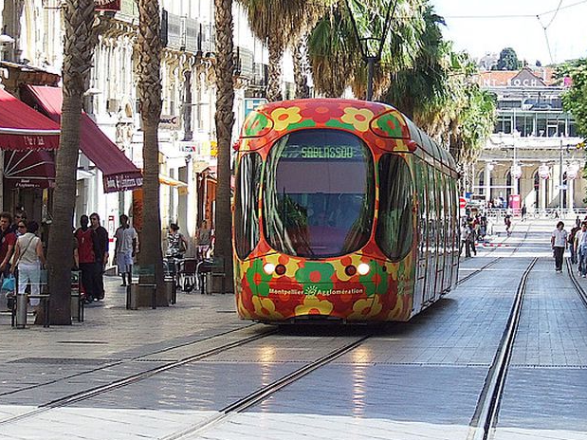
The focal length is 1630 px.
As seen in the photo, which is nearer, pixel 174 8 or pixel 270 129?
pixel 270 129

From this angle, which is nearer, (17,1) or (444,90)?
(17,1)

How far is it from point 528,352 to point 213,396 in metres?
7.02

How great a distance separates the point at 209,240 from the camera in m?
43.1

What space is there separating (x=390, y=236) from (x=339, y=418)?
957cm

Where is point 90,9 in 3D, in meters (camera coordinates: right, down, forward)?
(-3.05, -3.18, 24.64)

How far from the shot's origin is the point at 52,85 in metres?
39.3

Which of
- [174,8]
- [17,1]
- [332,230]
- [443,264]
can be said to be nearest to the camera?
[332,230]

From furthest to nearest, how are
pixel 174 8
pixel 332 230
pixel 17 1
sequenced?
pixel 174 8
pixel 17 1
pixel 332 230

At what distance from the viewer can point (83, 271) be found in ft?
104

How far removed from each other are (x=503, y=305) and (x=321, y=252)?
11781mm

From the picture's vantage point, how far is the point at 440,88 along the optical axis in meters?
57.5

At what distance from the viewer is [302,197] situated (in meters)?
21.9

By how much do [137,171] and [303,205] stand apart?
11.4 meters

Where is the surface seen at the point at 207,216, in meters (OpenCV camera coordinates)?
(-3.48, -0.13, 65.82)

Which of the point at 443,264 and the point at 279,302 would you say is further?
the point at 443,264

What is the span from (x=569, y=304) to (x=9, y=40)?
508 inches

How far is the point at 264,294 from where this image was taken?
71.8 ft

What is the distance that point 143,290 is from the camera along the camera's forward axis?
30.0 meters

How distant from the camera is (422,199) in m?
24.5

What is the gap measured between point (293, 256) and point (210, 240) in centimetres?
2194

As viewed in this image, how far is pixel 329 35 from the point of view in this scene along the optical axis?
45179 millimetres

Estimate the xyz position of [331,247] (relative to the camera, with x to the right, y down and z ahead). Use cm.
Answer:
(51, 36, 2175)
